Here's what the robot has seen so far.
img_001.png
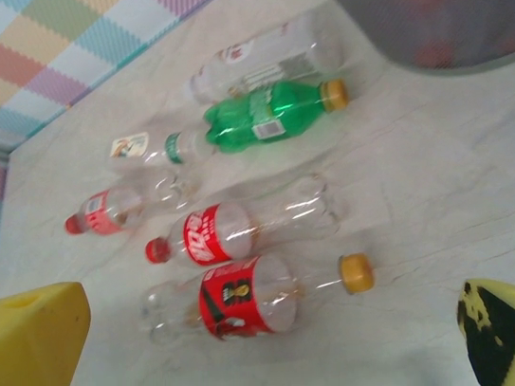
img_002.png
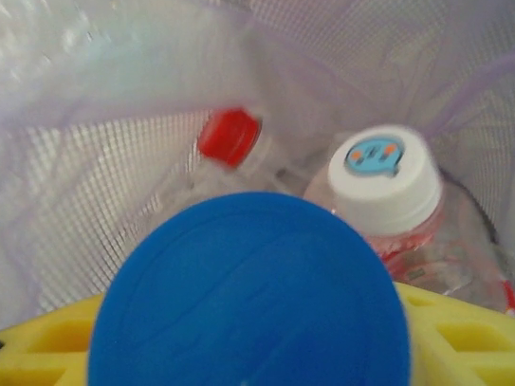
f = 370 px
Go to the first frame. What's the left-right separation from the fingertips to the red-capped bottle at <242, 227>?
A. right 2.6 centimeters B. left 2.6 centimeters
B
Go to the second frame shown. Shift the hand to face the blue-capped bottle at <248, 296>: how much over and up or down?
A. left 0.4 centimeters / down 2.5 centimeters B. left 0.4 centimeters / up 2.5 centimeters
B
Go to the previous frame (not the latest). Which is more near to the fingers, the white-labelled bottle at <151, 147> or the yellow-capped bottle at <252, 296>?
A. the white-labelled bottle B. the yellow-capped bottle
B
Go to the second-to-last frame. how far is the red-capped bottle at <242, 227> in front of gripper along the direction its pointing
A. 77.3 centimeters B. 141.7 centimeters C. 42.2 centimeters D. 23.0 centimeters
D
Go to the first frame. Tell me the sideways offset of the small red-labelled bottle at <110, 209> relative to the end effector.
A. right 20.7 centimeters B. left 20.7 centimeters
B
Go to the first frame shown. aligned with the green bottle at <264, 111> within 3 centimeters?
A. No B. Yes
A
